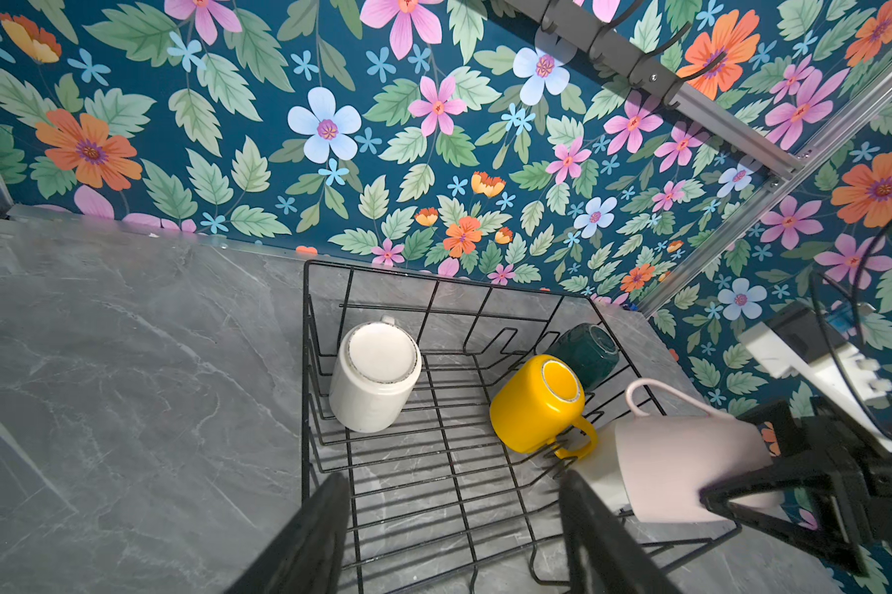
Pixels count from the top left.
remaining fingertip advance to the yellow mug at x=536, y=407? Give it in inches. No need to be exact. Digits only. 8
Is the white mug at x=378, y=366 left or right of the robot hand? left
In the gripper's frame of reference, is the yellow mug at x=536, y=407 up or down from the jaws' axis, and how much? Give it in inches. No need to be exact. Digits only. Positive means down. 7
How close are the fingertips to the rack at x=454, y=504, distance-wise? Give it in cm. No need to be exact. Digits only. 30
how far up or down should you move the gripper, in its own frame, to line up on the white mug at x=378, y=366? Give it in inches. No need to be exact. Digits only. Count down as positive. 4
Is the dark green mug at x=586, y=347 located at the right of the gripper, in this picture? yes
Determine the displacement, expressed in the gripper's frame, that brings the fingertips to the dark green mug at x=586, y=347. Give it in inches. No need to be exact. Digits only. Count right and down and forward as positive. (7, 6, 12)
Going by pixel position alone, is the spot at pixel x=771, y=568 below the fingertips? yes
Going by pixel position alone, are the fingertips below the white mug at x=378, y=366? yes
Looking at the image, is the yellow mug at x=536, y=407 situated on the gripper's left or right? right
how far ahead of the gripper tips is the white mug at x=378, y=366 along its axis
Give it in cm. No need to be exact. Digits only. 19
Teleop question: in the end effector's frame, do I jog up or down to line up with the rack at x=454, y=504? down
